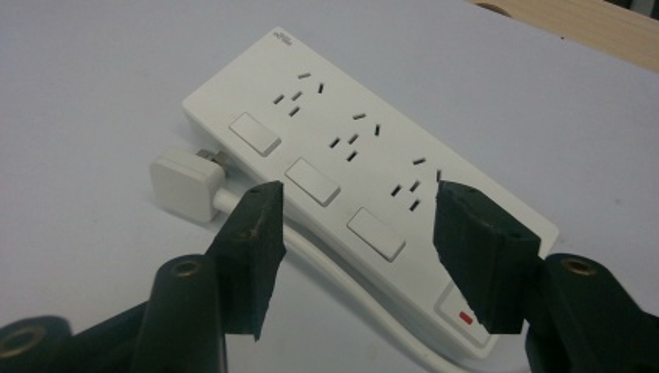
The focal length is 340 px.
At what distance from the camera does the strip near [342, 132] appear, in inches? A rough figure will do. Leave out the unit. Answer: 8
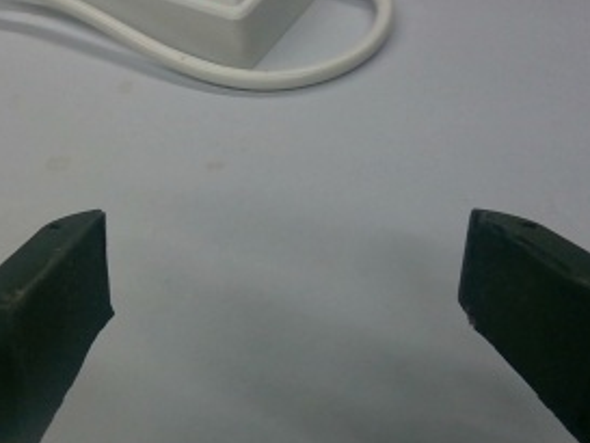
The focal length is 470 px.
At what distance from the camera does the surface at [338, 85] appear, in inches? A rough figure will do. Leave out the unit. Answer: 7
